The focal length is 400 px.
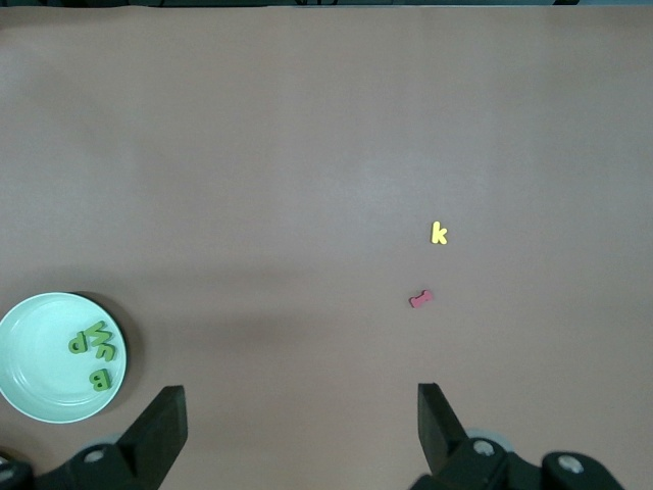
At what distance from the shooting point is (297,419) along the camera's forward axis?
622 mm

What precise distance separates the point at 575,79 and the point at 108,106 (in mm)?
712

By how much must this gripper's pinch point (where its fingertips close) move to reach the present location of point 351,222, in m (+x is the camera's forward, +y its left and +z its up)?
(0.442, -0.046, 0.097)

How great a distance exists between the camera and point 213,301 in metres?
0.61

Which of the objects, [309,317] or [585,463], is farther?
[309,317]

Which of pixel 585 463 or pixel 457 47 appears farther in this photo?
pixel 457 47

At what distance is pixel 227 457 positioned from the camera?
2.046ft

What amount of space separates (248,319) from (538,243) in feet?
1.53

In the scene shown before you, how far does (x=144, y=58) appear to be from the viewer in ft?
1.93

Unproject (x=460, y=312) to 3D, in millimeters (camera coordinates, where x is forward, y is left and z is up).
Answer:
(616, -206, -103)

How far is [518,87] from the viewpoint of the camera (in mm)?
598

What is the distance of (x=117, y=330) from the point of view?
1.919ft

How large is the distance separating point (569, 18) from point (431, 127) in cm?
26.6

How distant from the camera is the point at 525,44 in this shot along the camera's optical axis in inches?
23.40

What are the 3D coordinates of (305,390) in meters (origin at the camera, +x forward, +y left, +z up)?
(0.620, 0.036, -0.226)

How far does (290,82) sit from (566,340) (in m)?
0.59

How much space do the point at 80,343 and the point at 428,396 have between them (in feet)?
2.05

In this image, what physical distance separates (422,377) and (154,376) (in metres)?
0.42

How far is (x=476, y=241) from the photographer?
61.0 cm

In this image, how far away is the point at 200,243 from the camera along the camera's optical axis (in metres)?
0.60

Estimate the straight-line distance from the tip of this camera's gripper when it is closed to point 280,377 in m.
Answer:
0.48

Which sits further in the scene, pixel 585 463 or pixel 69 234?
pixel 69 234

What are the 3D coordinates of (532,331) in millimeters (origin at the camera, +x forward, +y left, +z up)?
(619, -321, -134)

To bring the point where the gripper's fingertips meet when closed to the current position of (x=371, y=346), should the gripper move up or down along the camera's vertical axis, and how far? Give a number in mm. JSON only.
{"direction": "down", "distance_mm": 96}

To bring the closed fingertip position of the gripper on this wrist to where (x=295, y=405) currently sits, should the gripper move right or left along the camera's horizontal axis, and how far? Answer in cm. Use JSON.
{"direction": "left", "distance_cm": 4.2}
